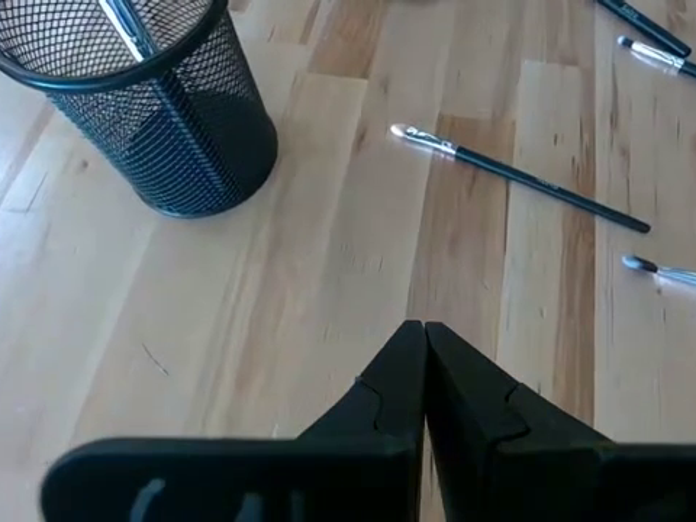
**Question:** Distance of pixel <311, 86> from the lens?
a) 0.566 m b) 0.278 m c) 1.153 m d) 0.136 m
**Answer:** b

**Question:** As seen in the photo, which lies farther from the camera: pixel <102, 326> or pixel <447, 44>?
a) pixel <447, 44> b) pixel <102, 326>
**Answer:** a

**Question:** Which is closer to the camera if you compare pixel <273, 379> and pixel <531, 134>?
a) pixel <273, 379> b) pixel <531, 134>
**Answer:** a

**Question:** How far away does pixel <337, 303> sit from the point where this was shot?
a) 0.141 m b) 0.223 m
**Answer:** b

